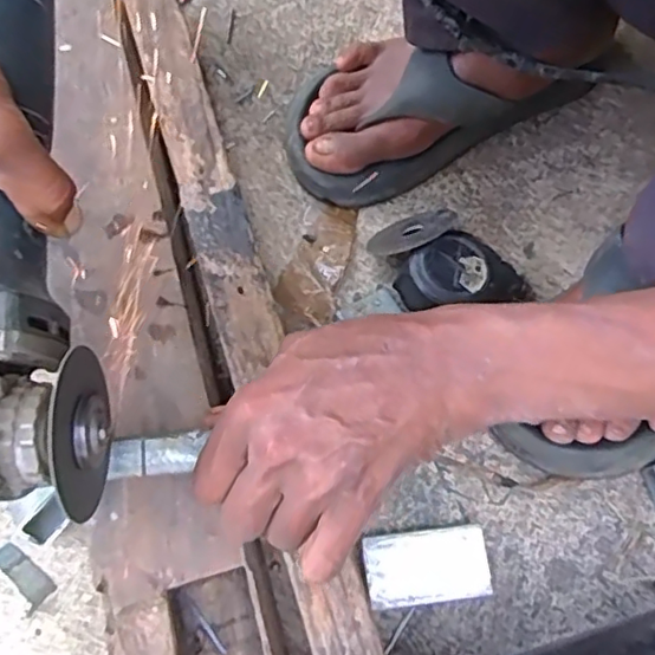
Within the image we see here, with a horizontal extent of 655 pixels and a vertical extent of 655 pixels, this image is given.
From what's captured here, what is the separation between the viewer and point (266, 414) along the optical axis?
0.937ft

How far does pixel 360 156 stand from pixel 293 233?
68 mm

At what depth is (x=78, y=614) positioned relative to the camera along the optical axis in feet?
1.279

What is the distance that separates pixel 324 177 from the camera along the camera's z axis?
458mm

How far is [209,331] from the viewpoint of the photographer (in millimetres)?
389

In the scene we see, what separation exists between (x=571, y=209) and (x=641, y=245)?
0.150m

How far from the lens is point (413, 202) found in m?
0.481

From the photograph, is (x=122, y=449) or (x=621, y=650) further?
(x=122, y=449)

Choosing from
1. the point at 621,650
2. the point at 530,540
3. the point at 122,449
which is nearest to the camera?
the point at 621,650

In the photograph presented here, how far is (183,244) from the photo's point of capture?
0.408 meters

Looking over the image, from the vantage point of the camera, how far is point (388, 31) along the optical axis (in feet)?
1.756

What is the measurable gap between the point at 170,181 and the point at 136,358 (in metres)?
0.117

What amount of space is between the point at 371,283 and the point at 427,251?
0.053 meters

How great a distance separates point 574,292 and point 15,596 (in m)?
0.361

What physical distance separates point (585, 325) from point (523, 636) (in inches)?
8.06

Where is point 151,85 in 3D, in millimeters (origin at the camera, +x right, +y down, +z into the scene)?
(-110, -152, 440)

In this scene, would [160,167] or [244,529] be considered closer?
[244,529]

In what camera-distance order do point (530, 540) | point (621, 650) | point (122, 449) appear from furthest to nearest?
point (530, 540) > point (122, 449) > point (621, 650)

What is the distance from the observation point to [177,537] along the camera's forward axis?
13.74 inches

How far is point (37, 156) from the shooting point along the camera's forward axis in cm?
27.5

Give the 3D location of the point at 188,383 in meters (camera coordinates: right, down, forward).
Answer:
(-0.074, 0.030, 0.375)

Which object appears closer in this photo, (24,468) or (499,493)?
(24,468)

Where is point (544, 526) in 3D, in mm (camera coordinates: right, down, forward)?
(127, 117, 404)
